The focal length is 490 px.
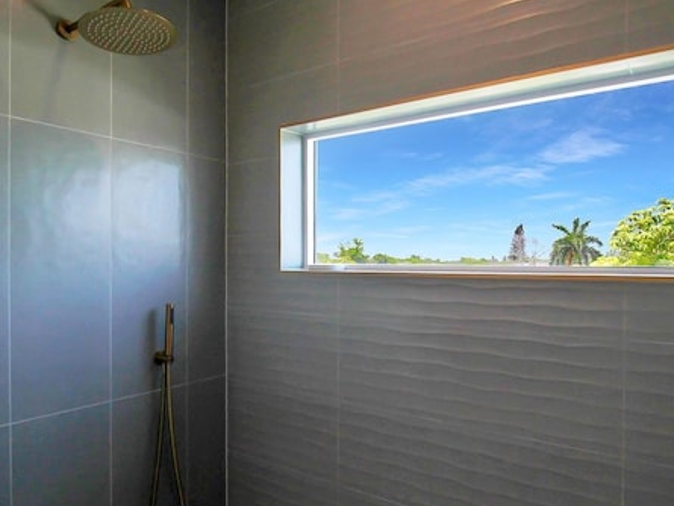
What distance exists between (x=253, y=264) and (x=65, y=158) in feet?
2.48

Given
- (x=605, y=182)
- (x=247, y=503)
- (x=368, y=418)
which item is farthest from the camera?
(x=247, y=503)

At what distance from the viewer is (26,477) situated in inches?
58.0

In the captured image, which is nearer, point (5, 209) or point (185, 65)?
point (5, 209)

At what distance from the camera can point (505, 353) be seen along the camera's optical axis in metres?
1.39

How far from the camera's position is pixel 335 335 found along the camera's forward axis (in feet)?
5.80

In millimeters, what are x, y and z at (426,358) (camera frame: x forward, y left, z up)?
(1548, -285, -335)

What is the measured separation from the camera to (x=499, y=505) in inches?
55.3

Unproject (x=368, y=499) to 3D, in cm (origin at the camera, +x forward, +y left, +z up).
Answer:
(167, -11, -84)

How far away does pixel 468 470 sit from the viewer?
146cm

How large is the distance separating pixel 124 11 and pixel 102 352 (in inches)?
41.6

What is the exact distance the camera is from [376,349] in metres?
1.66

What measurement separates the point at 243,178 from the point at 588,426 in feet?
4.97

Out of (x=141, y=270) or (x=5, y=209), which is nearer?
(x=5, y=209)

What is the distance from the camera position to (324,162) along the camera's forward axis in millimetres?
2033

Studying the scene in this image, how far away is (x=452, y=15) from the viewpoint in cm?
150

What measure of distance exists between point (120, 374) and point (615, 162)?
68.0 inches

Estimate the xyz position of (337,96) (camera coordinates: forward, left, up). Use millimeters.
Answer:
(1766, -2, 562)

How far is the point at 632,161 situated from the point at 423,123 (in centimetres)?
68

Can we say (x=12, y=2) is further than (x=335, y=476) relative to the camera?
No

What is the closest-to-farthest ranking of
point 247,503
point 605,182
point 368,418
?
point 605,182 < point 368,418 < point 247,503

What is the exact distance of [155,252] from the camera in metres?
1.83

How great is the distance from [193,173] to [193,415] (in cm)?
96
